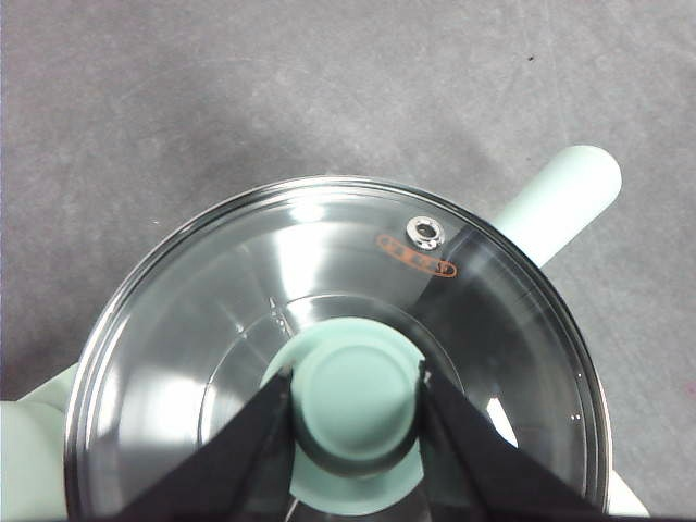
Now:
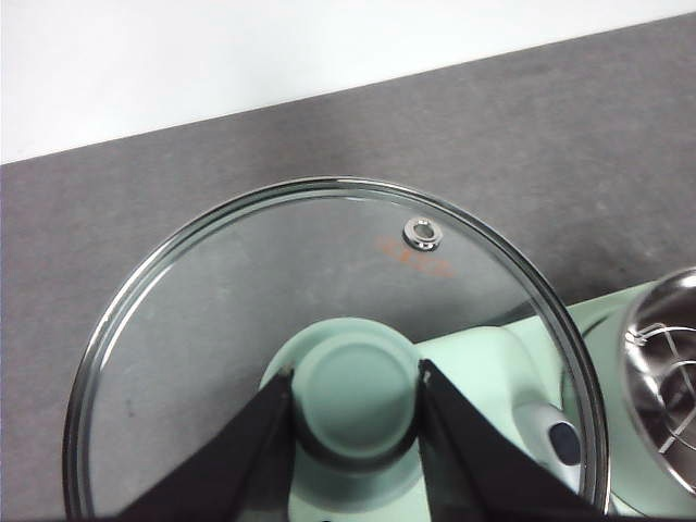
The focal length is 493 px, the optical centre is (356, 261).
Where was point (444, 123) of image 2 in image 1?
[8, 59]
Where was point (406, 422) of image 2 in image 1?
moved
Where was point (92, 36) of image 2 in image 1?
out of view
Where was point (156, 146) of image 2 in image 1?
out of view
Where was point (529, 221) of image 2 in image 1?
[153, 175]
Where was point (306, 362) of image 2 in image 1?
moved
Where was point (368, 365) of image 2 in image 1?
moved
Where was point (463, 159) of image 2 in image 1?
[42, 106]
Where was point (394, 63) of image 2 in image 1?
out of view
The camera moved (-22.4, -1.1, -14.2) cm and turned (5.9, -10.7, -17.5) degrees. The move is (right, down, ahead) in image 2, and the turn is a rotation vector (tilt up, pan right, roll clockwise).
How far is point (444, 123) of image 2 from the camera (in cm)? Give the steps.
Same point in image 1: (8, 59)
Lens distortion: small
Corrected for the turn = (8, 59) rotated by (-5.9, 10.7, 17.5) degrees = (198, 62)
Disparity in x = 198 - 444 = -246 px
Pixels from centre = 198 - 356 = -158 px
Depth = (focal length · move right - pixels from centre · move ahead) / disparity = (493 · (-22.4) - (-158) · (-14.2)) / (-246) = (-11043.2 - 2243.6) / (-246) = -13286.8 / (-246) = 54.0 cm
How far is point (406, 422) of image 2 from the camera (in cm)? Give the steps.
Same point in image 1: it moved, so can't triangulate
Depth ≈ 10.5 cm
